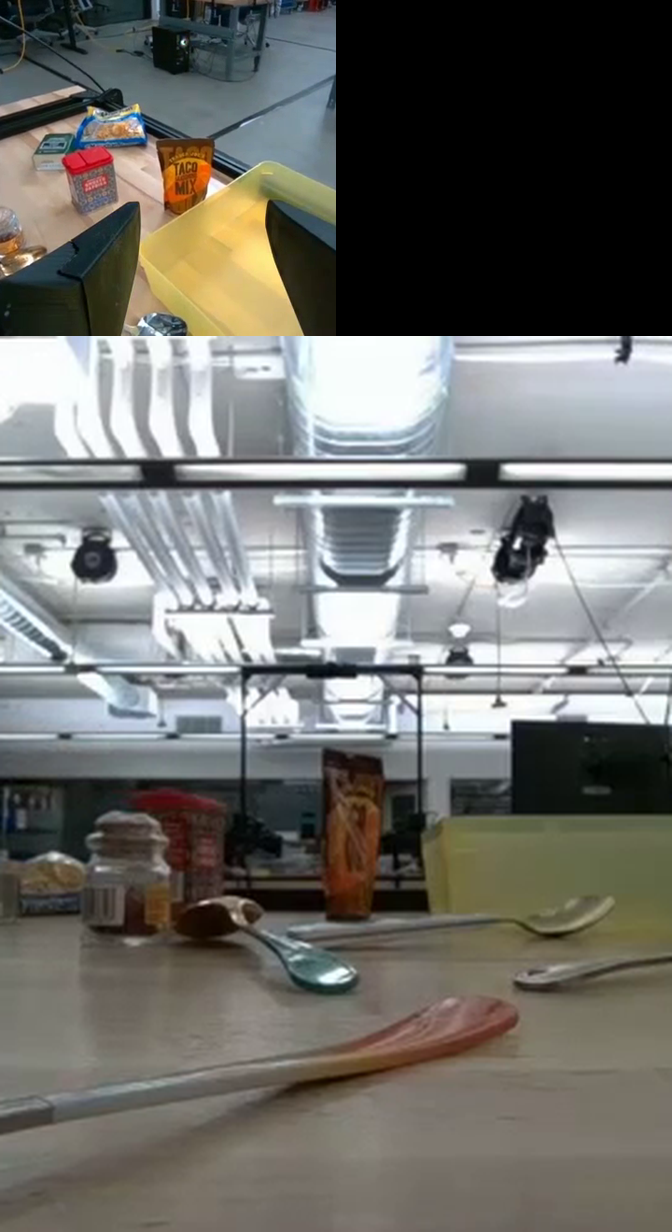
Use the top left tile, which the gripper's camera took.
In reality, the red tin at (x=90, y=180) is 66 mm wide.
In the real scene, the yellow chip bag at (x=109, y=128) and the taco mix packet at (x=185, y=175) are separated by 255 mm, point to point.
